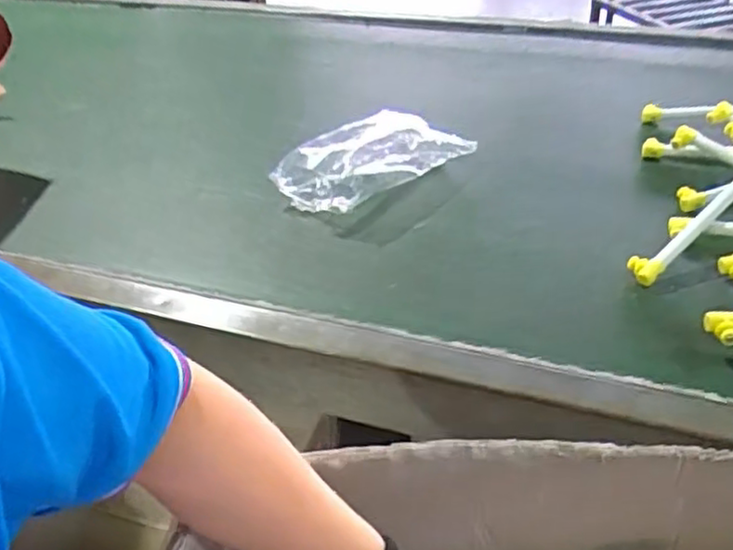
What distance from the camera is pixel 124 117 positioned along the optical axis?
120.4 centimetres

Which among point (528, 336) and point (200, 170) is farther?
point (200, 170)

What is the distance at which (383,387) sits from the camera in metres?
0.728

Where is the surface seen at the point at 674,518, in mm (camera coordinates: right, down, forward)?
(225, 178, 504)

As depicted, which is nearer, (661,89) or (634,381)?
(634,381)

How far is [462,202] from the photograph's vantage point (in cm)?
95.9

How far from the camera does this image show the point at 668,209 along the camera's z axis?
3.100 feet

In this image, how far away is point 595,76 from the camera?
4.208 feet

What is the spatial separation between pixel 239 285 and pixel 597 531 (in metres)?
0.497

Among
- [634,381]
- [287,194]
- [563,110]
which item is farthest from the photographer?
[563,110]

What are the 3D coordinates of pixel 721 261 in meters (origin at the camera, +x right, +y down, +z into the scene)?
(0.413, -0.016, 0.792)

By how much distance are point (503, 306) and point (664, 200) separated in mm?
359

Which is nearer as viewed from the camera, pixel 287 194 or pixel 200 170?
pixel 287 194

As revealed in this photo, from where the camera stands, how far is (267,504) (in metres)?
0.414

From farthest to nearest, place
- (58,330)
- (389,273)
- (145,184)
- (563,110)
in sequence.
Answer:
(563,110)
(145,184)
(389,273)
(58,330)

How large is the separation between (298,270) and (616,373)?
382 mm

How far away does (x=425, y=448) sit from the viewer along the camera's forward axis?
0.485 m

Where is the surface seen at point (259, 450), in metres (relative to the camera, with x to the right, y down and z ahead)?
(-0.064, 0.104, 0.410)

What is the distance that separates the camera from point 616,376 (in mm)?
681

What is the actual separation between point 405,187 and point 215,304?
35.3cm

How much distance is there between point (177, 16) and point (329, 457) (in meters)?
1.371

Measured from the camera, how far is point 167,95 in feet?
4.248

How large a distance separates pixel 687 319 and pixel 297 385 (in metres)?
0.438
